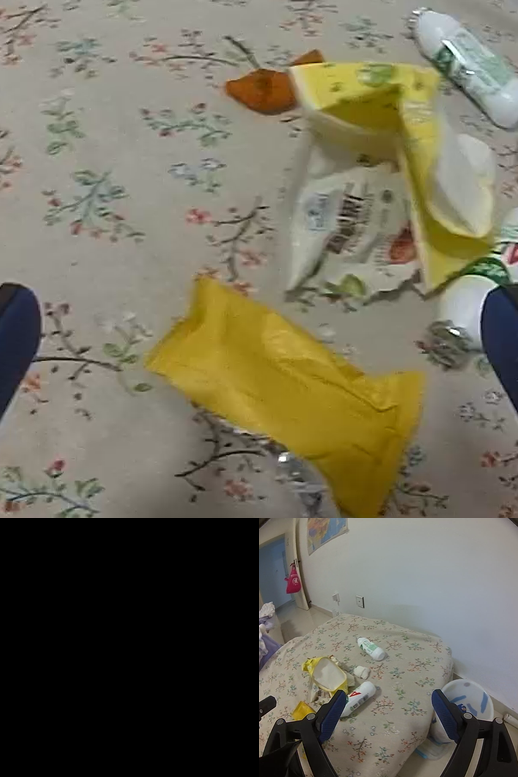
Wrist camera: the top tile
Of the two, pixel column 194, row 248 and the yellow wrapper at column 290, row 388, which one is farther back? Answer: Pixel column 194, row 248
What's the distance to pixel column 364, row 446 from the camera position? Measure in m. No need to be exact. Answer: Approximately 0.22 meters
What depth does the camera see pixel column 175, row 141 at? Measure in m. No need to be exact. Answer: Approximately 0.29 meters
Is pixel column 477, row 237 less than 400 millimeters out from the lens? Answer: Yep
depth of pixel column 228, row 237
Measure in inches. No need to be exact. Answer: Approximately 11 inches
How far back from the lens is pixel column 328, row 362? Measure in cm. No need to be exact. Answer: Approximately 24 centimeters
